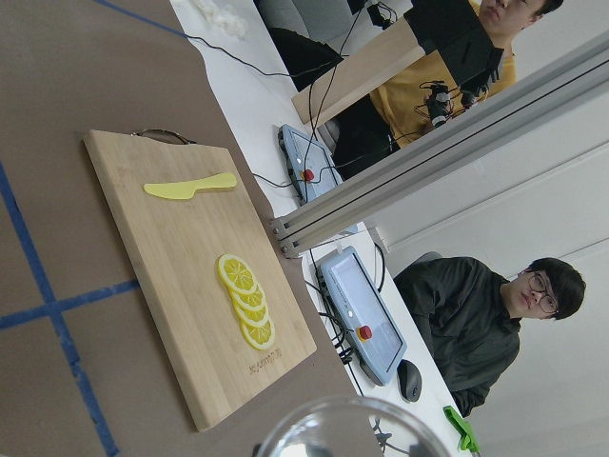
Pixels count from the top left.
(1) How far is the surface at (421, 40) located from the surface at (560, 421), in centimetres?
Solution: The distance from the surface at (421, 40) to the surface at (560, 421) is 219.5 centimetres.
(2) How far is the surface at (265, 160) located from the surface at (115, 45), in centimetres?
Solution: The distance from the surface at (265, 160) to the surface at (115, 45) is 47.1 centimetres.
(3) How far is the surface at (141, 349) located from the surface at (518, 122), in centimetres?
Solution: The distance from the surface at (141, 349) to the surface at (518, 122) is 49.4 centimetres.
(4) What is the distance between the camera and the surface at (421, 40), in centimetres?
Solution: The surface at (421, 40) sits 117.3 centimetres from the camera.
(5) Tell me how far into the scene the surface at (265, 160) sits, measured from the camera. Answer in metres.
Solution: The range from the camera to the surface at (265, 160) is 1.028 metres.
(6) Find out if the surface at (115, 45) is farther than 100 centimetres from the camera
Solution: no
